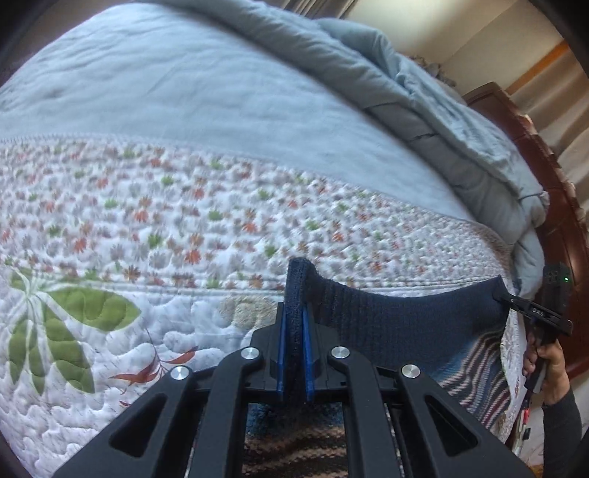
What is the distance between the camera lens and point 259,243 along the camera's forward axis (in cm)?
20.5

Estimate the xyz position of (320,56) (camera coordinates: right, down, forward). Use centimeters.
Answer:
(6.5, -47.1, 44.7)

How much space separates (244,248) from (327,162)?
0.650ft

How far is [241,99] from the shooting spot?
32.0cm

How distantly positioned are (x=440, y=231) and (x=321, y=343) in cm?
41.1

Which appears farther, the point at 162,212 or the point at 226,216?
the point at 226,216

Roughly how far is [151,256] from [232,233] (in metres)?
0.07

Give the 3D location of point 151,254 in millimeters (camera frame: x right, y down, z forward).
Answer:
(-111, 11, 153)

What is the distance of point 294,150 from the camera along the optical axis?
11.90 inches

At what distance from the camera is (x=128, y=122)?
7.82 inches

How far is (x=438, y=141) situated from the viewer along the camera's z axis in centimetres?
48.6

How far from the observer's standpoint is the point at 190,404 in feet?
0.17

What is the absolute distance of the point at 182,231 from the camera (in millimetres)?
175

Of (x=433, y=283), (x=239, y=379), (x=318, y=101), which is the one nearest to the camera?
(x=239, y=379)

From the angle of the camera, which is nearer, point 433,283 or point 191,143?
point 191,143

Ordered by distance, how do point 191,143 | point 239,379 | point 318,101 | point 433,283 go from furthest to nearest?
point 318,101 > point 433,283 > point 191,143 > point 239,379

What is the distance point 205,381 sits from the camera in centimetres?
6.2

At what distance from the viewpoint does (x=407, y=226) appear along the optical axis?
334mm

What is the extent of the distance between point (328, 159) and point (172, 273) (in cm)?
26.5

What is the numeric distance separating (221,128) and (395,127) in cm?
46.5

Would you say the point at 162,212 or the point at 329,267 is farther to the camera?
the point at 329,267

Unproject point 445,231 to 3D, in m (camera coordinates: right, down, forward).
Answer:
(0.309, -0.018, 0.395)

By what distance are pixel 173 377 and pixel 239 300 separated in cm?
11.5
